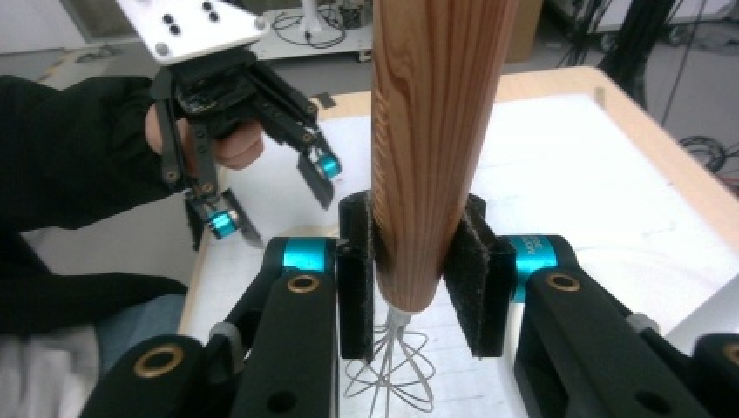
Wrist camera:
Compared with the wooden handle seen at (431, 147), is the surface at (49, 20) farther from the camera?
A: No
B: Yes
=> B: Yes
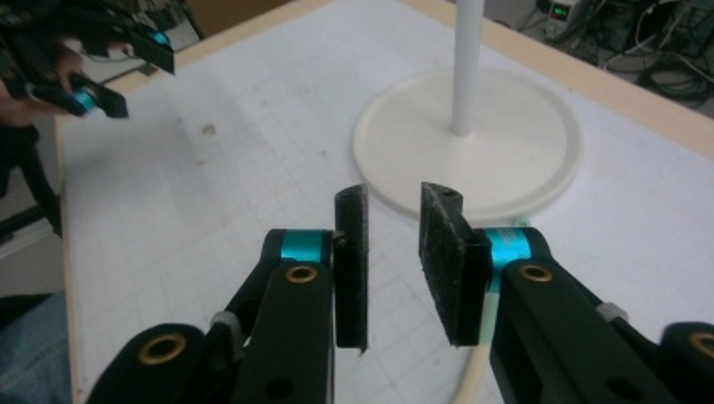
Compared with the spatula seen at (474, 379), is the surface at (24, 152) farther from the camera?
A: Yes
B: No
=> A: Yes
